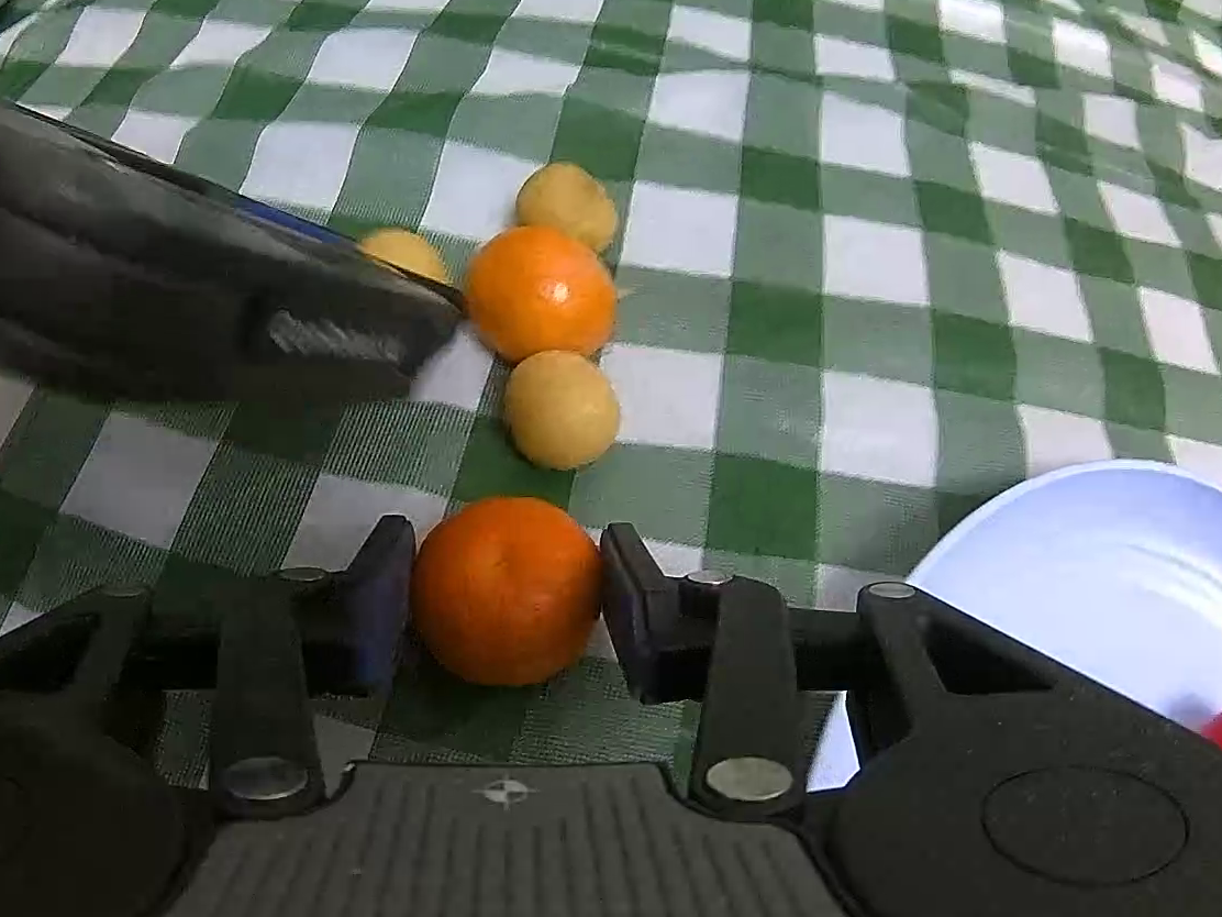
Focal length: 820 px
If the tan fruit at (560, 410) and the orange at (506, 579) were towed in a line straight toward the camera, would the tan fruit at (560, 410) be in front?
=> no
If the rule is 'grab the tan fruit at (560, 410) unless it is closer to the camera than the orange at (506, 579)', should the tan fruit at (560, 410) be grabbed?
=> yes
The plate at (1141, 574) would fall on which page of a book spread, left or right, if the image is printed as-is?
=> right
